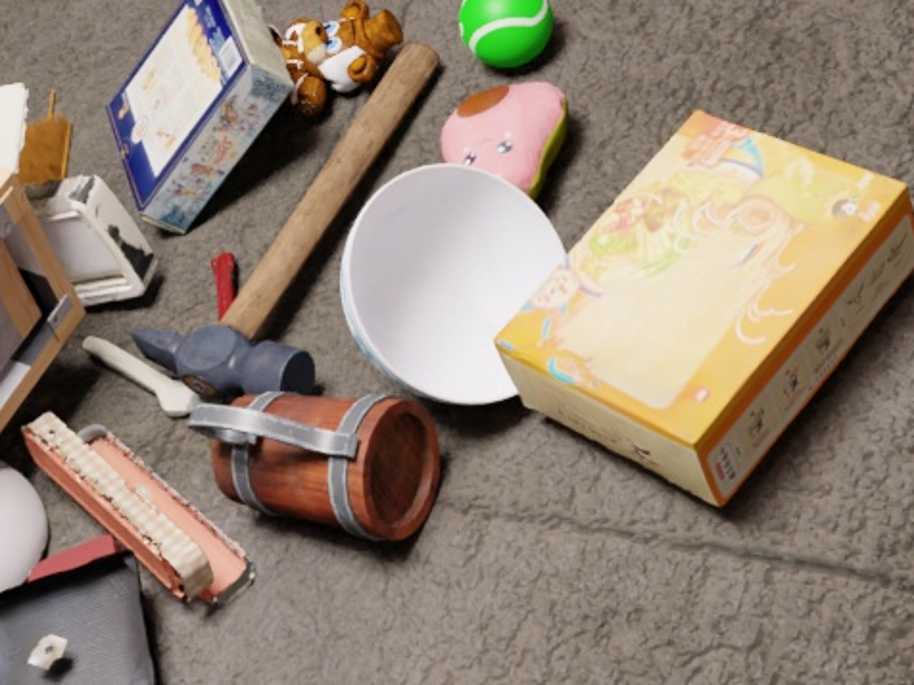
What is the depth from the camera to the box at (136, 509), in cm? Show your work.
Opposite edges: (35, 419), (232, 592)
Real span parallel to the image plane: about 16.0 cm
Span in pixels = sqrt((232 - 35)^2 + (592 - 419)^2) = 262 px
Focal length: about 1760 px
Depth = focal length * real span / span in pixels = 1760 * 16.0 / 262 = 107.5 cm
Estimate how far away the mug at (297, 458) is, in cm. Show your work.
Opposite edges: (187, 425), (436, 429)
Real span parallel to the image plane: about 14.2 cm
Span in pixels = sqrt((436 - 187)^2 + (429 - 425)^2) = 249 px
Depth = focal length * real span / span in pixels = 1760 * 14.2 / 249 = 100.4 cm
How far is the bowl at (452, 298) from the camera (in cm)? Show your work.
Opposite edges: (449, 162), (449, 404)
Real span parallel to the image plane: about 14.5 cm
Span in pixels = 404 - 162 = 242 px
Depth = focal length * real span / span in pixels = 1760 * 14.5 / 242 = 105.5 cm
